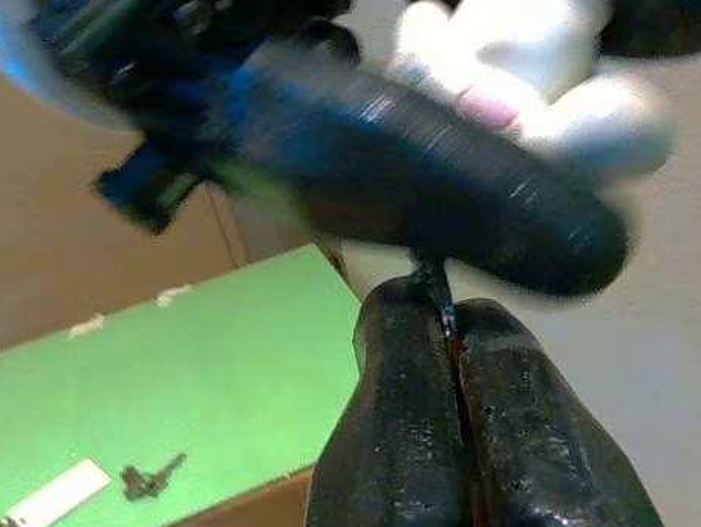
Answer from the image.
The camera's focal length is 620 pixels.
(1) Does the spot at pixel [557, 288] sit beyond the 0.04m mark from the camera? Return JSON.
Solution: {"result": true}
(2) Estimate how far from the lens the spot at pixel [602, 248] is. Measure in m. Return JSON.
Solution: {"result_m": 0.07}
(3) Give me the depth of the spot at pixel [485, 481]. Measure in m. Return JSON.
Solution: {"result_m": 0.06}
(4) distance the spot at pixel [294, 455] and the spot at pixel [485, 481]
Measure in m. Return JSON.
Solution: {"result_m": 0.55}
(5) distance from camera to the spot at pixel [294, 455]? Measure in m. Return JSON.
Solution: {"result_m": 0.58}
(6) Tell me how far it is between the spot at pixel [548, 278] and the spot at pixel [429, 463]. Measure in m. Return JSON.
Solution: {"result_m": 0.03}
